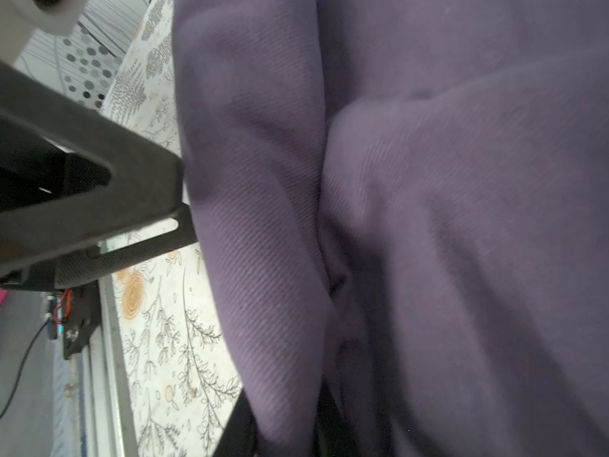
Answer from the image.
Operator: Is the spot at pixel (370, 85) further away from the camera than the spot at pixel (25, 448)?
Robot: No.
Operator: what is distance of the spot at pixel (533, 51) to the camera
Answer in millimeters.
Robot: 89 millimetres.
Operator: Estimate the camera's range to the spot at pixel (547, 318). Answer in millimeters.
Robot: 73 millimetres.
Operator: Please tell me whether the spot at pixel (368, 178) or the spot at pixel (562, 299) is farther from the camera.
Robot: The spot at pixel (368, 178).
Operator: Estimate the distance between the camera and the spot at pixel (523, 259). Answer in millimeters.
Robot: 75 millimetres.
